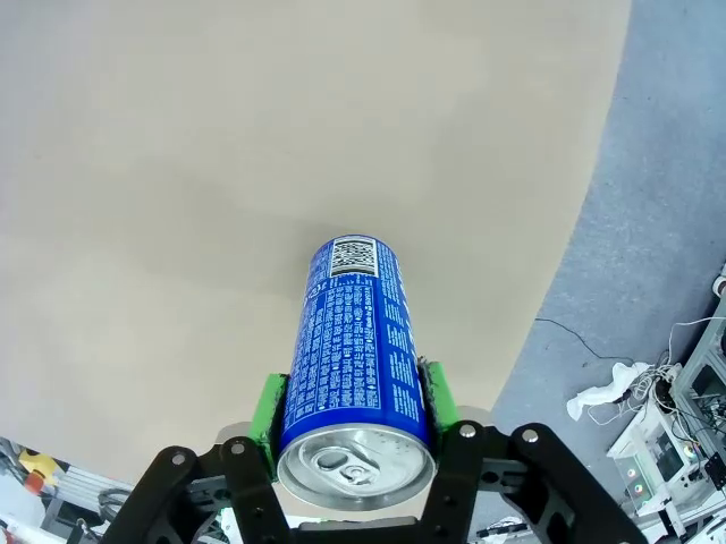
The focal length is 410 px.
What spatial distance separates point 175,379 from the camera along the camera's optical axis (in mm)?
283

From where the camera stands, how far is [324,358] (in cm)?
13.8

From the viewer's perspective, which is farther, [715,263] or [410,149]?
[715,263]

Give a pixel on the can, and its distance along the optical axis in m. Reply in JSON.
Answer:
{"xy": [353, 340], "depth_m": 0.145}

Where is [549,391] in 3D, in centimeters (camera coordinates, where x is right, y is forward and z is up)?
(79.3, 155.9, -47.0)

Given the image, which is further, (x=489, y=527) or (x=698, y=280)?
(x=489, y=527)

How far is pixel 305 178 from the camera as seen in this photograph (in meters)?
0.21

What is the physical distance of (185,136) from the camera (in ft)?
0.63

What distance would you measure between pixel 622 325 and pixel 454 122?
158.4 centimetres

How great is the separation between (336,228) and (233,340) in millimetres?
108

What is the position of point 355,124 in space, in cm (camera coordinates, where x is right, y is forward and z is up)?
(-0.3, 19.1, 7.7)

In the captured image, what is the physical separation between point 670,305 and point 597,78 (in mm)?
1676

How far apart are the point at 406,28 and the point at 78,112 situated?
0.18m

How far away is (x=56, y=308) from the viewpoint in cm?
25.0

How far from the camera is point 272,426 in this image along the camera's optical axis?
0.12 metres

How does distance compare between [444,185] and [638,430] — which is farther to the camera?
[638,430]

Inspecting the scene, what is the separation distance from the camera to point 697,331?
1.44 meters

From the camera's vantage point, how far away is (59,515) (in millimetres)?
738
